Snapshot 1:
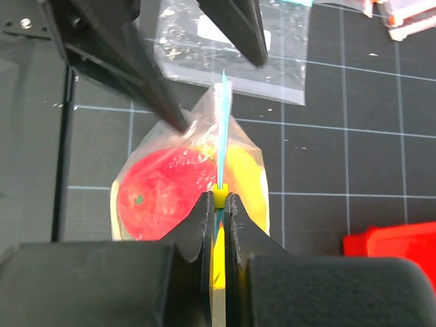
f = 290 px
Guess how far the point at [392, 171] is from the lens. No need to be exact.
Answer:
Approximately 461 millimetres
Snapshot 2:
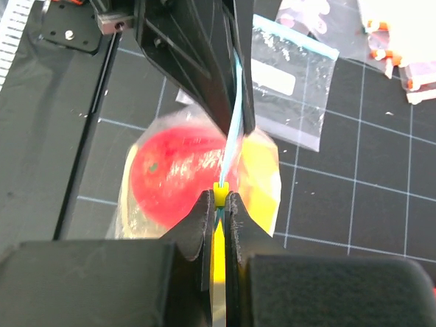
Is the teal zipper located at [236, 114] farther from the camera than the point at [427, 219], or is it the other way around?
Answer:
The point at [427, 219]
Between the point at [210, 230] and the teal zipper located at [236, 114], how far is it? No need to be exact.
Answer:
Approximately 75 millimetres
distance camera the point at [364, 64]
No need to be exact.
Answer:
Approximately 500 millimetres
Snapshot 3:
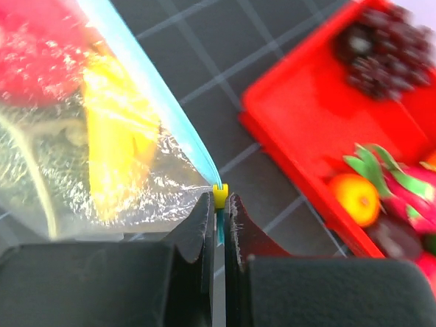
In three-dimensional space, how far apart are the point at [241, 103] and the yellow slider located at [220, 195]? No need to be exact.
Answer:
Approximately 309 millimetres
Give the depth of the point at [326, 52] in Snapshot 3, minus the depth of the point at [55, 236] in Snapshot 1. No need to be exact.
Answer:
109 millimetres
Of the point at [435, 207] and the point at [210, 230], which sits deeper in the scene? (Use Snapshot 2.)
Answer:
The point at [435, 207]
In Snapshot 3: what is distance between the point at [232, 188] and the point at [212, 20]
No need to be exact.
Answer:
Approximately 246 millimetres
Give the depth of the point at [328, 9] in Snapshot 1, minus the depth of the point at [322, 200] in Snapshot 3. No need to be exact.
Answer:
118 millimetres
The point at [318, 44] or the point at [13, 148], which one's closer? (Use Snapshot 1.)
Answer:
The point at [13, 148]
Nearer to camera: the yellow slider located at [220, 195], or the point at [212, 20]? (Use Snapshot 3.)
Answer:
The yellow slider located at [220, 195]
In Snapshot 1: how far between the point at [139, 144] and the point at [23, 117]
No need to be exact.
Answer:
Approximately 142 millimetres
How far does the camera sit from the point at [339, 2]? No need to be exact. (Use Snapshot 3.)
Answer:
Approximately 493 millimetres
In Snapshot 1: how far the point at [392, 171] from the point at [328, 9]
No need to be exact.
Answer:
Approximately 288 millimetres
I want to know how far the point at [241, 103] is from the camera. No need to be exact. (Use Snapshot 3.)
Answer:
Approximately 421 millimetres
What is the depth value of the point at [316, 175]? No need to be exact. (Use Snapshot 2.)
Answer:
Approximately 445 millimetres
